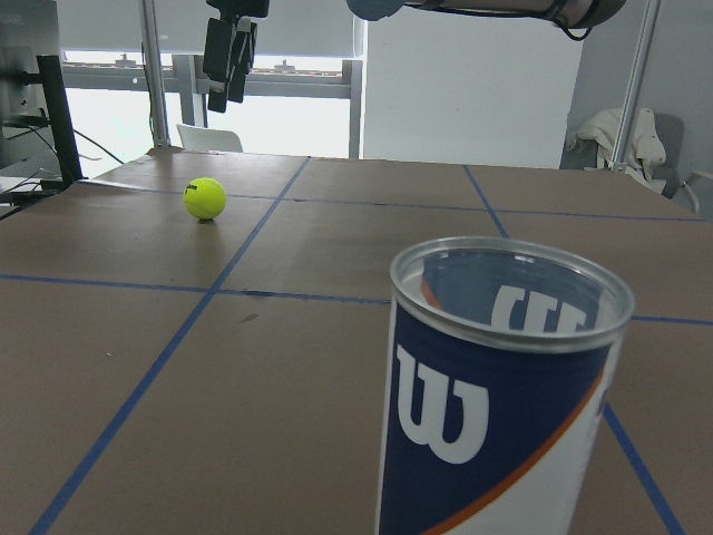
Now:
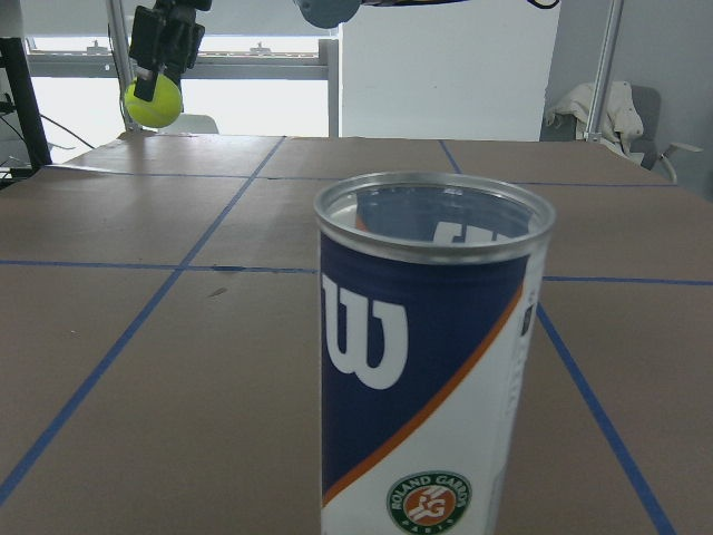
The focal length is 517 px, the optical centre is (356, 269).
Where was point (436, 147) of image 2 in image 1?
[461, 173]
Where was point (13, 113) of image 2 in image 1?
[47, 127]
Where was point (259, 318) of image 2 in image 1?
[290, 347]
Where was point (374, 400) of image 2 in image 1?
[448, 473]
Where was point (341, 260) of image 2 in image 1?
[423, 337]
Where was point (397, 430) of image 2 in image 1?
[468, 504]
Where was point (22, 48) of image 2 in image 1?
[59, 65]
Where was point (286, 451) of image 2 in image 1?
[322, 490]
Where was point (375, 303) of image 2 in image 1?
[457, 383]
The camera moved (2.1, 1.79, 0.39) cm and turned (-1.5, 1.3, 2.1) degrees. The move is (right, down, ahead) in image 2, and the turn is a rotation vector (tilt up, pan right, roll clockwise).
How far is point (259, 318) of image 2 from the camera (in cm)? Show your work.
Match in image 1: (290, 347)
Lens distortion: small
Without the rotation = (290, 347) rotated by (1.5, -1.3, -2.1) degrees = (281, 336)
Disparity in x = 281 - 259 = 22 px
Pixels from centre = 281 - 356 = -75 px
Depth = (focal length * move right - pixels from centre * move ahead) / disparity = (517 * 2.1 - (-75) * 0.39) / 22 = (1085.7 - (-29.25)) / 22 = 1114.95 / 22 = 50.7 cm
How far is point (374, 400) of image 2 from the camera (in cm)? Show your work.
Match in image 1: (448, 473)
Lens distortion: small
Without the rotation = (448, 473) rotated by (1.5, -1.3, -2.1) degrees = (442, 454)
Disparity in x = 442 - 374 = 68 px
Pixels from centre = 442 - 356 = 86 px
Depth = (focal length * move right - pixels from centre * move ahead) / disparity = (517 * 2.1 - 86 * 0.39) / 68 = (1085.7 - 33.54) / 68 = 1052.16 / 68 = 15.5 cm
